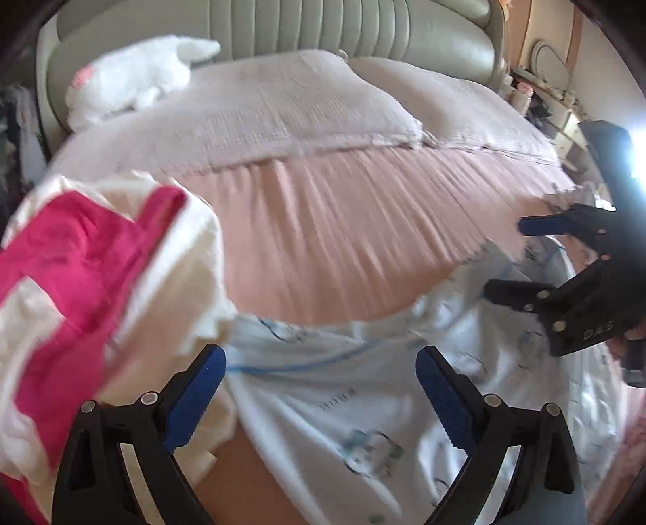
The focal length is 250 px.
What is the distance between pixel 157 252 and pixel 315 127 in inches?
10.08

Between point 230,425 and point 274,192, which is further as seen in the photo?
point 274,192

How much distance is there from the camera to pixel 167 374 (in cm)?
13.2

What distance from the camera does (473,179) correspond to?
347 mm

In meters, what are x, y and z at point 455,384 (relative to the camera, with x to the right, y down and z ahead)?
(0.049, 0.039, 0.073)

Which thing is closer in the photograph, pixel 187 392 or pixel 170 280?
pixel 187 392

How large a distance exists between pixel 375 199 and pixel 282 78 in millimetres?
340

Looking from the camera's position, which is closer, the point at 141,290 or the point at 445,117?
the point at 141,290

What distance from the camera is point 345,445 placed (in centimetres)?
13.5

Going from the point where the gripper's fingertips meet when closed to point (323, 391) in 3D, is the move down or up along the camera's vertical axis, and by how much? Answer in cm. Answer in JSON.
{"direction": "down", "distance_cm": 4.4}

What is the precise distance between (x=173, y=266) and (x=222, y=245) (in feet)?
0.20

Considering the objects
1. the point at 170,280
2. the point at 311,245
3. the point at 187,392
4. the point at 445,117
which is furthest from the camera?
the point at 445,117

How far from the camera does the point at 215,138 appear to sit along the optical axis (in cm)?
27.9

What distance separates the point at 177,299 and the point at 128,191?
0.16m

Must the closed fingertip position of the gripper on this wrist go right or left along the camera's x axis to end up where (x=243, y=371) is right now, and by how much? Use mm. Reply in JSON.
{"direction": "left", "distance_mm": 53}

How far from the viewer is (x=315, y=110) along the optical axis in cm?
30.9

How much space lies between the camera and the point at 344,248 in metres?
0.24

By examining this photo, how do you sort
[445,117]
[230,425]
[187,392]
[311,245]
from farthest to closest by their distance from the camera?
[445,117] → [311,245] → [230,425] → [187,392]

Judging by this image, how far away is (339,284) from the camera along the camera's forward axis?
0.21 m

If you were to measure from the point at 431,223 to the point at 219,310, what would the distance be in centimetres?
24.2

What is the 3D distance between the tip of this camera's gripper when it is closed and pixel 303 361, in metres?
0.04

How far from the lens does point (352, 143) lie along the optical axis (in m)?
0.31

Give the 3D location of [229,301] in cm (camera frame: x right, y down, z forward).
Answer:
(-7.4, 2.1, 19.4)

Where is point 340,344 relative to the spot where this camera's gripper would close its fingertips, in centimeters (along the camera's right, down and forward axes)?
(1.5, 1.5, 4.4)

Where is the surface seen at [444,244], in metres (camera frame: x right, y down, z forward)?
(0.139, -0.035, 0.249)

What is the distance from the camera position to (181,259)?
191 mm

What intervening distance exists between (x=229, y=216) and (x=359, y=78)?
1.362 ft
